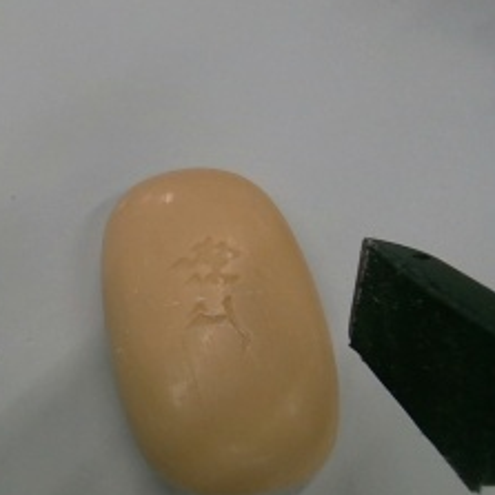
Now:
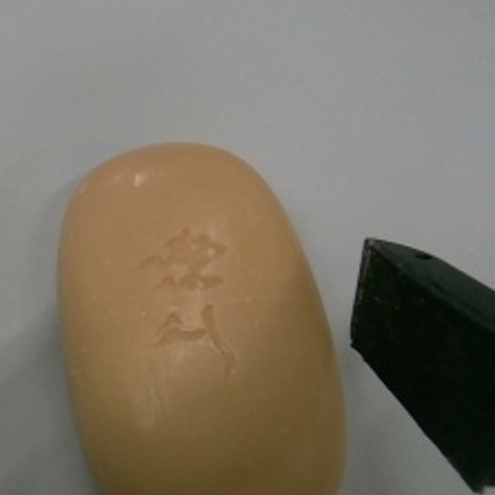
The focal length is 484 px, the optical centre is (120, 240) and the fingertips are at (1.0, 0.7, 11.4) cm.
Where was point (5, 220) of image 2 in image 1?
[48, 233]
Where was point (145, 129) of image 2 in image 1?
[168, 157]
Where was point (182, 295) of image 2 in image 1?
[207, 289]
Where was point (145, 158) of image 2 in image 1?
[172, 180]
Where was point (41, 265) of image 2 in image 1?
[83, 268]
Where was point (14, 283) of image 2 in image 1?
[60, 282]
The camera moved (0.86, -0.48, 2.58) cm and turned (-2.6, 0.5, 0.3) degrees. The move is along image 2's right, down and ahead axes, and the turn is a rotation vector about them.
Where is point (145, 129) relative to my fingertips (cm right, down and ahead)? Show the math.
Same point in image 1: (168, 157)
Lens distortion: small
With the camera's turn undone = (168, 157) rotated by (2.6, -0.5, -0.3) degrees = (164, 134)
Parallax in x = 164 − 145 = 19 px
Pixels from centre = 164 − 120 = 44 px
Depth = (focal length × move right − pixels from centre × move ahead) / parallax = (484 × 0.86 − 44 × 2.58) / 19 = (416.24 − 113.52) / 19 = 302.72 / 19 = 15.9 cm
Right of the camera = (x − centre x) × depth / focal length = (145 − 120) × 15.9 / 484 = 0.8 cm
Down from the camera = (y − centre y) × depth / focal length = (129 − 240) × 15.9 / 484 = -3.6 cm
From the fingertips = (right, down, depth) − fingertips = (0.8, -3.6, 15.9) − (1.0, 0.7, 11.4) = (-0.2, -4.3, 4.5) cm
Would closing now pinch that exact spot? no
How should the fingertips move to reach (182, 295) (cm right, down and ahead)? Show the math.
Same point in image 1: (207, 289)
Lens distortion: small
With the camera's turn undone = (207, 289) rotated by (2.6, -0.5, -0.3) degrees = (203, 266)
Parallax in y = 266 − 295 = -29 px
Pixels from centre = 266 − 240 = 26 px
Depth = (focal length × move down − pixels from centre × move ahead) / parallax = (484 × (-0.48) − 26 × 2.58) / (-29) = (-232.32 − 67.08) / (-29) = -299.4 / (-29) = 10.3 cm
Right of the camera = (x − centre x) × depth / focal length = (182 − 120) × 10.3 / 484 = 1.3 cm
Down from the camera = (y − centre y) × depth / focal length = (295 − 240) × 10.3 / 484 = 1.2 cm
From the fingertips = (right, down, depth) − fingertips = (1.3, 1.2, 10.3) − (1.0, 0.7, 11.4) = (0.3, 0.5, -1.1) cm
Would closing now pinch that exact spot? yes
